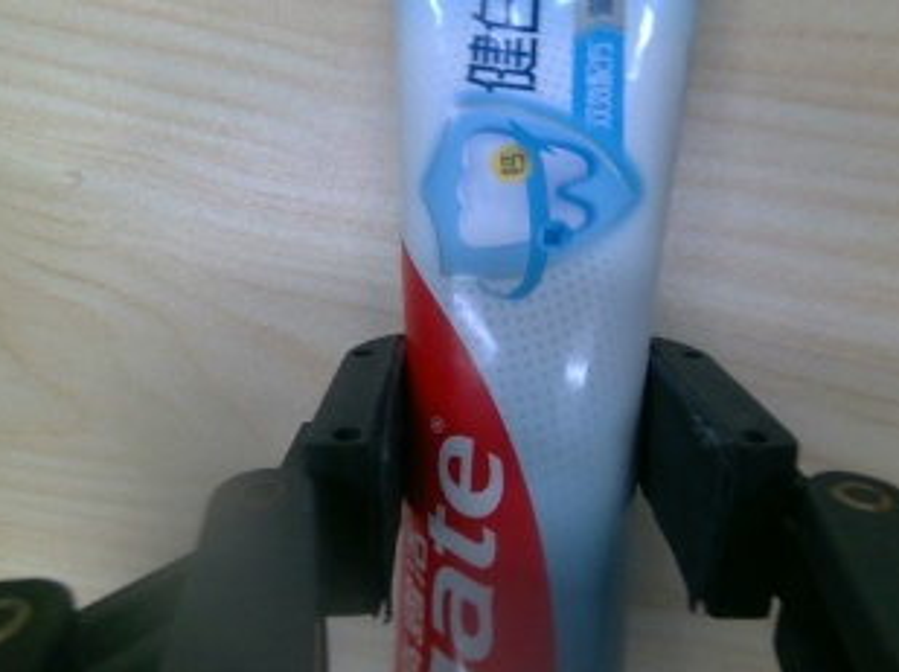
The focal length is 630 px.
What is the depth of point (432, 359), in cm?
8.3
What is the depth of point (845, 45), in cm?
11.2
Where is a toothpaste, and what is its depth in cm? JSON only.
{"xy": [539, 80], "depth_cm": 7.8}
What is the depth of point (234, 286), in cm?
12.0
